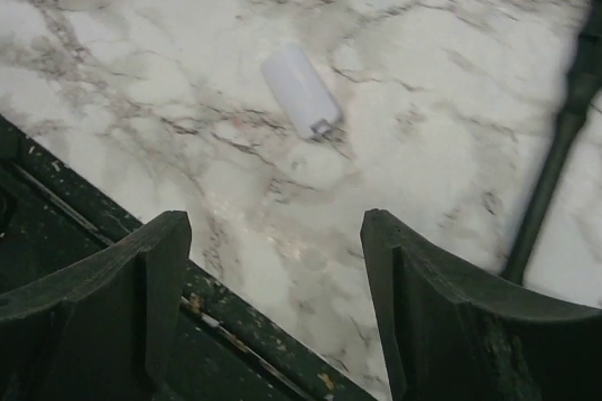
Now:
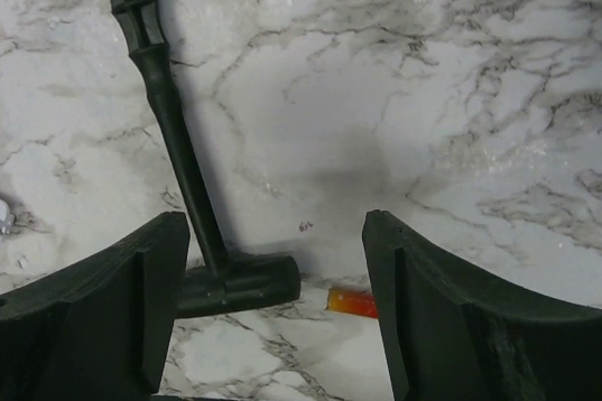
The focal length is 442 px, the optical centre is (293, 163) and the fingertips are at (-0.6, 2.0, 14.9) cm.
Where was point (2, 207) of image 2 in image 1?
[333, 113]
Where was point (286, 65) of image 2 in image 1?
out of view
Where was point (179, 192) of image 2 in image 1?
[505, 201]
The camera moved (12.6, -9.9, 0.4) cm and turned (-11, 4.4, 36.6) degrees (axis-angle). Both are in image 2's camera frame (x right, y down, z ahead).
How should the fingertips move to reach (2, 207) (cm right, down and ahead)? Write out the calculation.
In image 1: (333, 113)
Lens distortion: small
Without the rotation = (333, 113) rotated by (11, -4.4, -36.6) degrees = (236, 26)
Shift in x = 236 - 2 = 234 px
Pixels from centre = 236 - 293 = -57 px
Depth = (focal length * move right - pixels from centre * move ahead) / shift = (442 * 12.6 - (-57) * 0.4) / 234 = (5569.2 - (-22.8)) / 234 = 5592 / 234 = 23.9 cm
Right of the camera ≈ -15.9 cm
Down from the camera ≈ 2.4 cm
Offset = (right, down, depth) - fingertips = (-15.9, 2.4, 23.9) - (-0.6, 2.0, 14.9) = (-15.3, 0.4, 9.0) cm
Would the fingertips close on that exact spot? no
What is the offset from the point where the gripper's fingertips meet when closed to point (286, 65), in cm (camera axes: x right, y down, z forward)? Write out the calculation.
In image 1: out of view, so can't triangulate
Depth by eye ≈ 19.6 cm
Right of the camera = (x - centre x) * depth / focal length = (286 - 293) * 19.6 / 442 = -0.3 cm
Down from the camera = (y - centre y) * depth / focal length = (65 - 163) * 19.6 / 442 = -4.3 cm
Offset = (right, down, depth) - fingertips = (-0.3, -4.3, 19.6) - (-0.6, 2.0, 14.9) = (0.3, -6.3, 4.7) cm
Would the fingertips close on that exact spot? no
